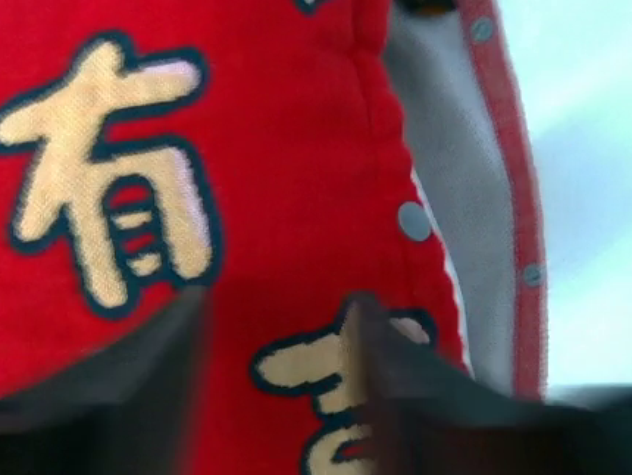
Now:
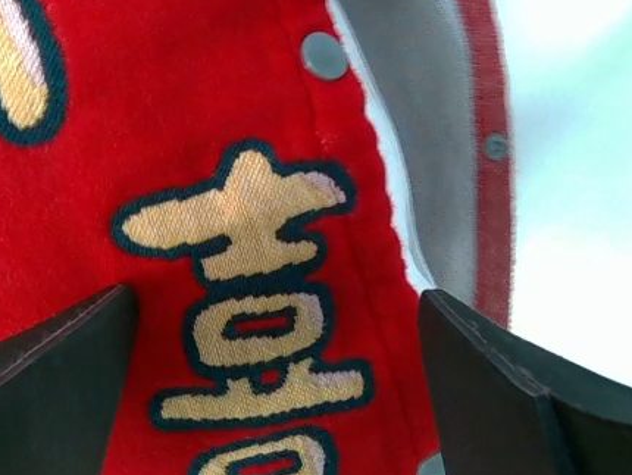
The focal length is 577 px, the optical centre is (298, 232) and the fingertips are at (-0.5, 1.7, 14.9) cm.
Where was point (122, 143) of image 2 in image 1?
[264, 295]
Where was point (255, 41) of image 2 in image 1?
[363, 212]
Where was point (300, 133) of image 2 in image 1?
[396, 285]
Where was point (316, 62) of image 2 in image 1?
[408, 227]
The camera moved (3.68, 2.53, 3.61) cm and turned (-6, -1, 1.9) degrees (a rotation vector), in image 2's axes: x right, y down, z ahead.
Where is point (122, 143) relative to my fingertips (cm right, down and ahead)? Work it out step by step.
Same point in image 1: (264, 295)
Lens distortion: small
Corrected for the turn = (264, 295) rotated by (6, 1, -1.9) degrees = (275, 235)
Parallax in x = 275 − 122 = 153 px
Pixels from centre = 275 − 298 = -23 px
Depth = (focal length × move right − pixels from centre × move ahead) / parallax = (577 × 3.68 − (-23) × 3.61) / 153 = (2123.36 − (-83.03)) / 153 = 2206.39 / 153 = 14.4 cm
Right of the camera = (x − centre x) × depth / focal length = (122 − 298) × 14.4 / 577 = -4.4 cm
Down from the camera = (y − centre y) × depth / focal length = (143 − 232) × 14.4 / 577 = -2.2 cm
Offset = (right, down, depth) − fingertips = (-4.4, -2.2, 14.4) − (-0.5, 1.7, 14.9) = (-3.9, -3.9, -0.5) cm
Would the fingertips close on that exact spot? no
